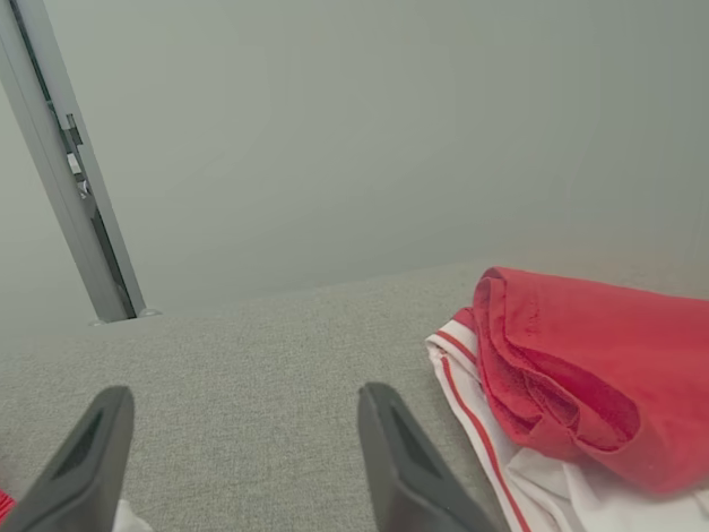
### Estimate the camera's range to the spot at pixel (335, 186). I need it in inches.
26.8

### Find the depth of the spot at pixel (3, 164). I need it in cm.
61.7

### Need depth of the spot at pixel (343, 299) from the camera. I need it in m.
0.407

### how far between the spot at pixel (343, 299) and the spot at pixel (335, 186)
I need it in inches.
11.7

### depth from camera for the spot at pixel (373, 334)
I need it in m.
0.349

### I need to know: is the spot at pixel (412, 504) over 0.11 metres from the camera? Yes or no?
No

